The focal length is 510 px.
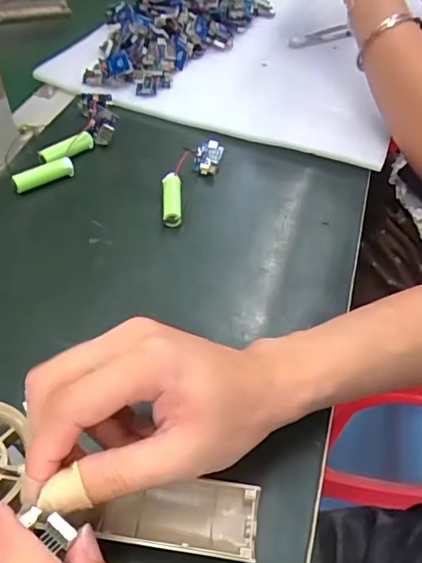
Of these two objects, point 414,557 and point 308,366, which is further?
point 414,557

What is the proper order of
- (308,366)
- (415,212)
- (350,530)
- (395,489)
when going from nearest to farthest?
(308,366) → (350,530) → (415,212) → (395,489)

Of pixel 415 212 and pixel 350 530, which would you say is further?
pixel 415 212

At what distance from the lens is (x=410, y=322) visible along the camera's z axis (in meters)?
0.299

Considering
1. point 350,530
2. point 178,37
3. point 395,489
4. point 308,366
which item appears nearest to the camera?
point 308,366

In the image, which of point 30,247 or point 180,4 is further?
point 180,4

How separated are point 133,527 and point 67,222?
9.58 inches

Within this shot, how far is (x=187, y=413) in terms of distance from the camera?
20.7 cm

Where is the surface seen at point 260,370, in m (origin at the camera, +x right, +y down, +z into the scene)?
(0.024, 0.044, 0.247)

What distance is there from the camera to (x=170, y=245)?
387 millimetres

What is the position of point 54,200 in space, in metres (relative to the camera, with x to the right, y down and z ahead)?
(-0.127, -0.066, 0.414)

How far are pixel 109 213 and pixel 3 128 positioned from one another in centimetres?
11.3

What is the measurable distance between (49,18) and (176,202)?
0.374 m

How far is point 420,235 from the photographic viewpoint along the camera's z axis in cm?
61.7

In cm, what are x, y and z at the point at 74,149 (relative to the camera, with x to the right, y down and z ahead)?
(-12.1, -11.6, 45.4)

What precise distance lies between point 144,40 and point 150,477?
48.8 cm

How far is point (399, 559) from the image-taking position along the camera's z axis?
40.6cm

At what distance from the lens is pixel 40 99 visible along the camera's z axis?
1.738 feet

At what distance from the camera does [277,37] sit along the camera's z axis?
65.1 cm

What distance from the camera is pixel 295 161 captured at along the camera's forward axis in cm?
47.2

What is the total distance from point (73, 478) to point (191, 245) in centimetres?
22.4

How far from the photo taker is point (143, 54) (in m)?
0.547

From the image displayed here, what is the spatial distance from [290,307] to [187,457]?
17.5 cm
